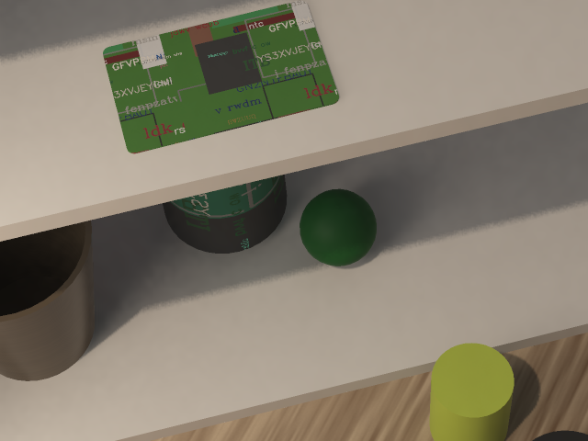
Is the distance from the camera to the card at pixel (x=219, y=76) smaller than the distance from the camera to the cylinder at pixel (x=470, y=394)? yes
The surface at (x=9, y=30) nearer to the lens than the surface at (x=408, y=225)? yes
Estimate the distance from the camera to the ball at pixel (x=338, y=227). 79.8 cm
How much distance separates the camera from the surface at (x=260, y=287)? 82.6 cm
